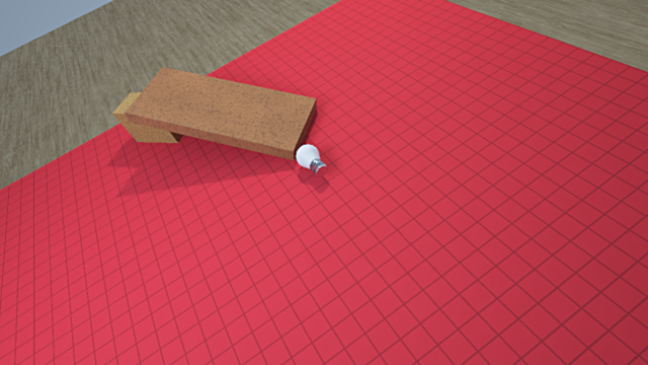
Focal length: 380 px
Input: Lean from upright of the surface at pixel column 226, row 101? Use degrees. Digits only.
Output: 74
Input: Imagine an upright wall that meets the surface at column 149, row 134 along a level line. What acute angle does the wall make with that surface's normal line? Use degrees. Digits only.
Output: 90
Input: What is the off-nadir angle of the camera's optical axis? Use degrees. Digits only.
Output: 43
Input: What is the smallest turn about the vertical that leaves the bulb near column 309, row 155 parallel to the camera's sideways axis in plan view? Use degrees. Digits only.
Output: 58
